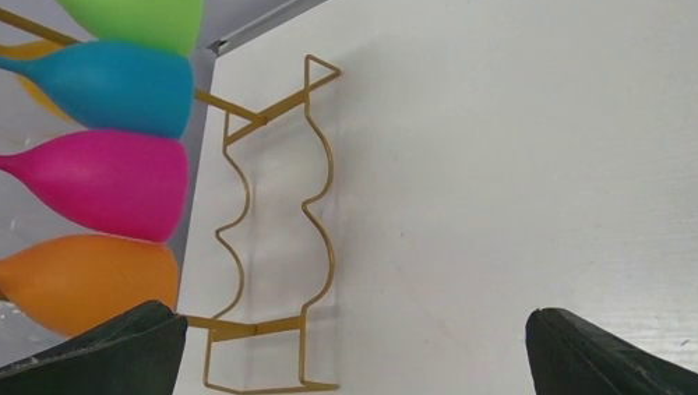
1. Could you check which is nearer to the camera, point (205, 27) or point (475, 143)? Format: JSON
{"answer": "point (475, 143)"}
2. From the camera's point of view, how much farther is point (535, 63) than point (179, 348) in centimeters? A rough figure will do. Format: JSON
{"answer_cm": 35}
3. Does point (680, 239) or point (633, 2) sit farther from the camera? Format: JSON
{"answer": "point (633, 2)"}
4. Say the depth of point (433, 360). Report lengths in centimeters. A rough figure will do. Format: JSON
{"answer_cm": 48}
5. How far do you reckon point (535, 63) is from point (433, 360) in centimeters? A rough figure will do. Format: JSON
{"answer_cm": 26}
